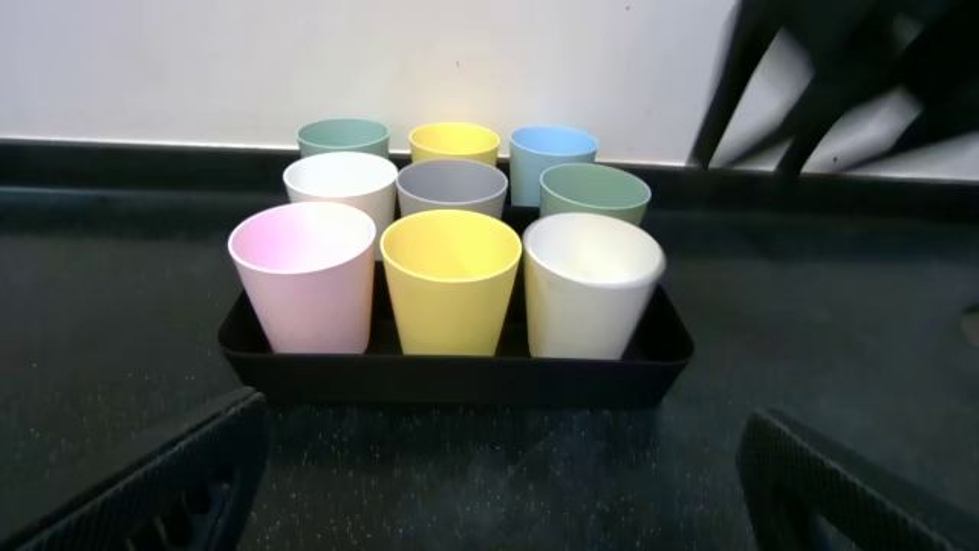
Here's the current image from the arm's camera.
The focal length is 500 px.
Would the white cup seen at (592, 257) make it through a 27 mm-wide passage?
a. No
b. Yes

a

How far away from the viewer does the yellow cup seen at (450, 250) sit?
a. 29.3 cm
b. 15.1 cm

a

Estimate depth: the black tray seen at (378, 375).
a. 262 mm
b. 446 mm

a

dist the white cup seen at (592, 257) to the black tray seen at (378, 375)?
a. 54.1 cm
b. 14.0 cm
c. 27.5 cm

b

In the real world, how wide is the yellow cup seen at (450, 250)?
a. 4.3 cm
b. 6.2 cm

b

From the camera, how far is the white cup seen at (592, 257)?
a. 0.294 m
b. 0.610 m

a

